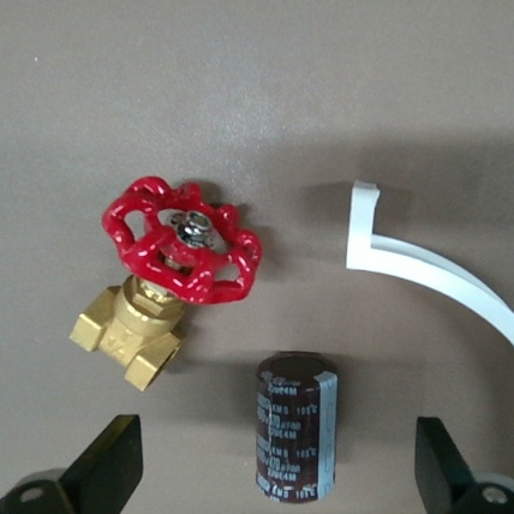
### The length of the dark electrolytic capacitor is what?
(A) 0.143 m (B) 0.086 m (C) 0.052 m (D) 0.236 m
(C) 0.052 m

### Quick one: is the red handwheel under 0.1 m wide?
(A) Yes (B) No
(A) Yes

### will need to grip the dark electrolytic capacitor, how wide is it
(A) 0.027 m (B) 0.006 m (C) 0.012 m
(A) 0.027 m

